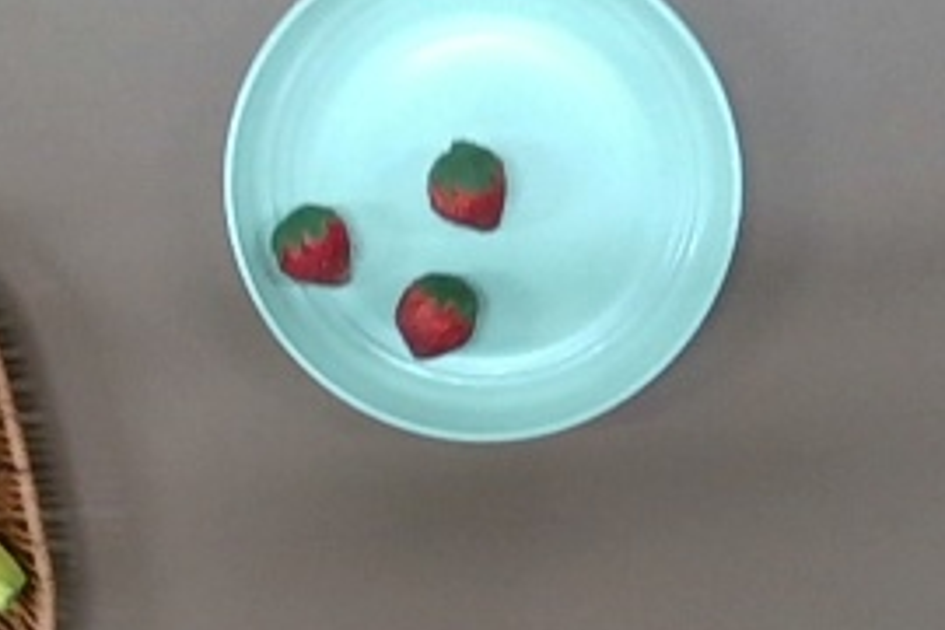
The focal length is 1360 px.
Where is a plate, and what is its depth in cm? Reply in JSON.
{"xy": [509, 40], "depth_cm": 52.5}
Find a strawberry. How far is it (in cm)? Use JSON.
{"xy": [439, 313], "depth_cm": 53.0}
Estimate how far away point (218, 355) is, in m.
0.578
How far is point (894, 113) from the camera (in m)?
0.512
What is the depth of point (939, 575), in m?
0.552
